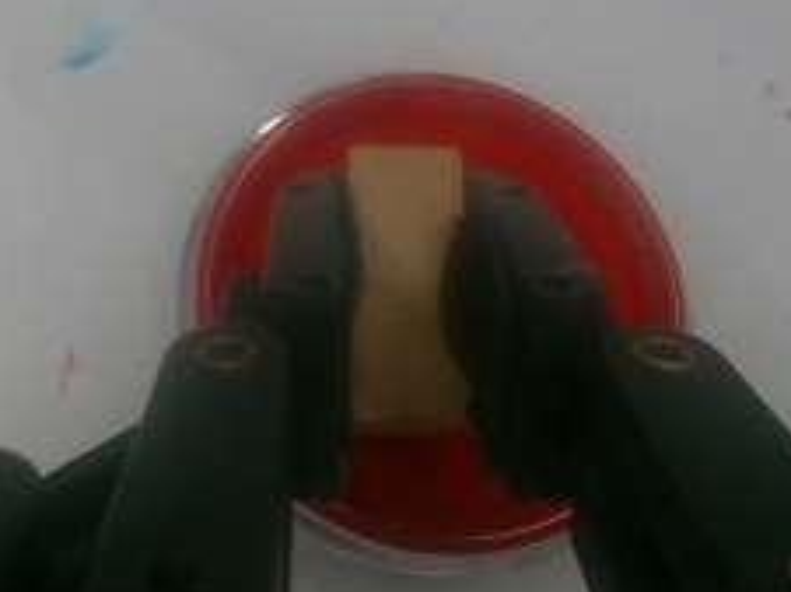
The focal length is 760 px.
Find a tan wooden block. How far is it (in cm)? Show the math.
Position in the image: (404, 281)
Edge pixels: (403, 148), (408, 435)
Apparent size = √((408 - 403)² + (435 - 148)²) = 287 px
Physical size ≈ 3.7 cm
Depth = focal length × physical size / apparent size = 760 × 3.7 / 287 = 9.8 cm
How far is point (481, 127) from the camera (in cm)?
12.9
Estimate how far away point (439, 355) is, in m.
0.095
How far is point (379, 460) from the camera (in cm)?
9.7
